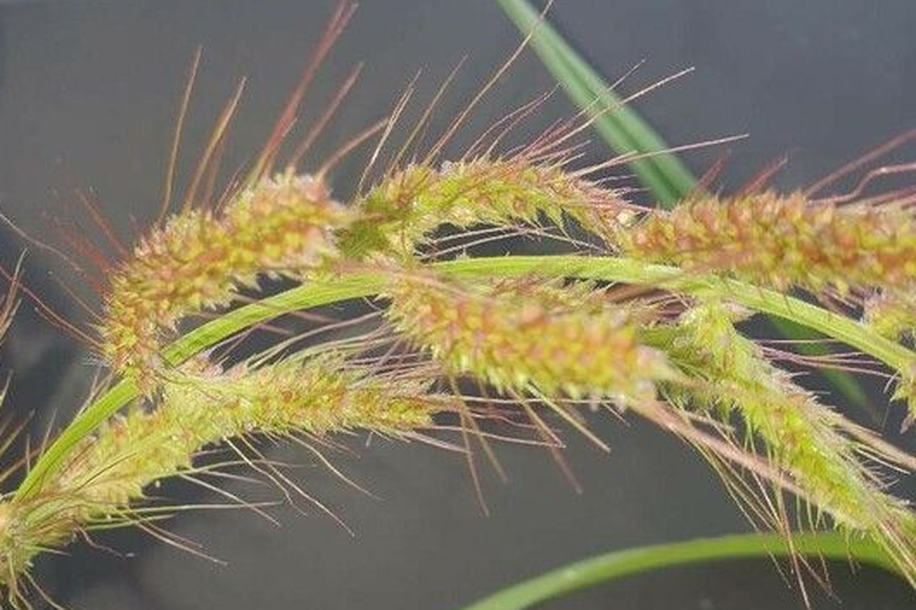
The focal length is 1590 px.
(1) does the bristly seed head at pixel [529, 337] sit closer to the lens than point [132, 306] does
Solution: Yep
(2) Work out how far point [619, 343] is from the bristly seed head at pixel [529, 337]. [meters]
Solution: Around 0.009 m.
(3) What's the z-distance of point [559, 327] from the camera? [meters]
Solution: Depth: 0.151 m.
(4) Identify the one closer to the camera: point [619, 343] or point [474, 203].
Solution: Looks like point [619, 343].
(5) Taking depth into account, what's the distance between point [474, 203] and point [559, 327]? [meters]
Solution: My estimate is 0.035 m.
